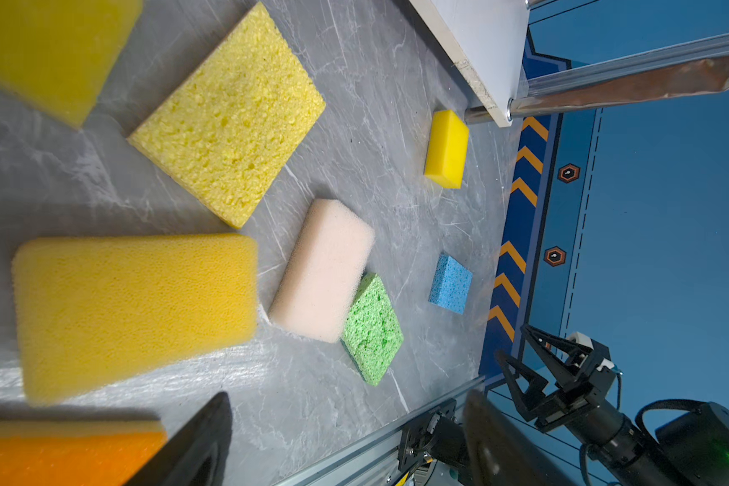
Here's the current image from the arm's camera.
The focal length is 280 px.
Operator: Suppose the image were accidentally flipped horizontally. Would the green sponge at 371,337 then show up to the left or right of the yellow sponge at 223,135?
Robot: Left
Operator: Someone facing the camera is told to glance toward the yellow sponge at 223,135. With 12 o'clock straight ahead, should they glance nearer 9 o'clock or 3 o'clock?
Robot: 3 o'clock
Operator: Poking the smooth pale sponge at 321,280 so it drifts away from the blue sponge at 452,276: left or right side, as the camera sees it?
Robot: Right
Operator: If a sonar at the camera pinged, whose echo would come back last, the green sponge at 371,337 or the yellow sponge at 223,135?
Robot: The green sponge
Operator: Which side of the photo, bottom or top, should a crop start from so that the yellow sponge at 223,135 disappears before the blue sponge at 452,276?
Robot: Top
